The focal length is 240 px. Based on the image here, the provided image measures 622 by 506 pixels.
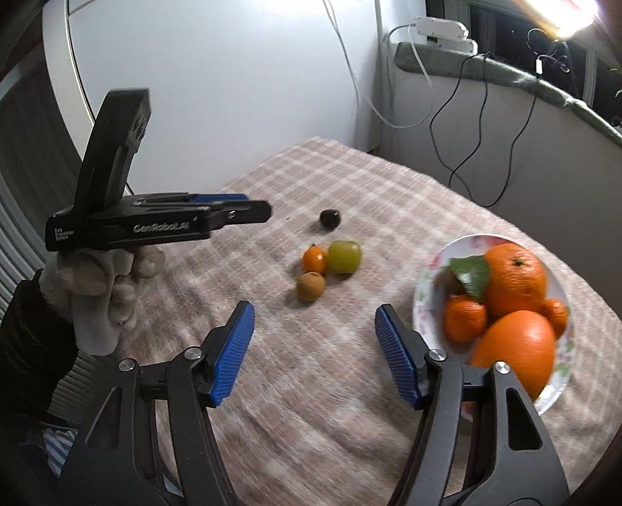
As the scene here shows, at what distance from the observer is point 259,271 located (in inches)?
9.38

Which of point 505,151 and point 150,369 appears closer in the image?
point 150,369

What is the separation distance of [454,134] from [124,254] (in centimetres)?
61.3

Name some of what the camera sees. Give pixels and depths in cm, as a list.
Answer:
- flowered plate (421,295): 16.6 cm

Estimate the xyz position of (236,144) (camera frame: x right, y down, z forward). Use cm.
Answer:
(-13.0, -17.2, 36.9)

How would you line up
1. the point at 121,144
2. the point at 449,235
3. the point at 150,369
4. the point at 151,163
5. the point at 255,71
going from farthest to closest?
1. the point at 255,71
2. the point at 151,163
3. the point at 449,235
4. the point at 121,144
5. the point at 150,369

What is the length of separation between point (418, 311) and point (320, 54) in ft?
1.57

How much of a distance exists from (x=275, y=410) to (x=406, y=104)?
2.145 ft

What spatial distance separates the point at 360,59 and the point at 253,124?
12.47 inches

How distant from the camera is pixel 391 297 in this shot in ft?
0.67

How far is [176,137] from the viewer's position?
11.39 inches

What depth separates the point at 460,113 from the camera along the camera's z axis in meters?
0.39

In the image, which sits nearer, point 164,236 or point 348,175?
point 164,236

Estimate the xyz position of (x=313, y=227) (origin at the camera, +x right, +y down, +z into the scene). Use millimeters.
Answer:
(1, -21, 274)

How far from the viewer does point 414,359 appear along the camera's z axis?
0.237 ft

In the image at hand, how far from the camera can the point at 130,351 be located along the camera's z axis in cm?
18.2

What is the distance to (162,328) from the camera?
20.1 centimetres

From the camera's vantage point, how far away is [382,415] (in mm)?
135
